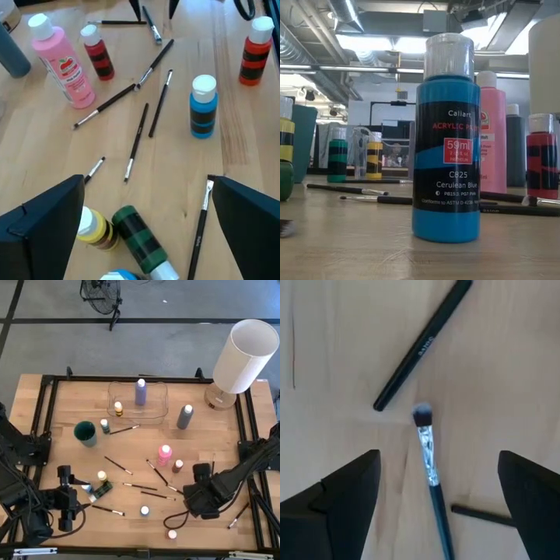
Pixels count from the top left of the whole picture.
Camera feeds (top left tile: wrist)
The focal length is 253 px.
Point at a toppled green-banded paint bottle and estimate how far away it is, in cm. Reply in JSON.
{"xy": [141, 242], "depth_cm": 28.6}
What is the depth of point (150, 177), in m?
0.357
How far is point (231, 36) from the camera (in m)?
0.459
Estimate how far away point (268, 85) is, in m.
0.391
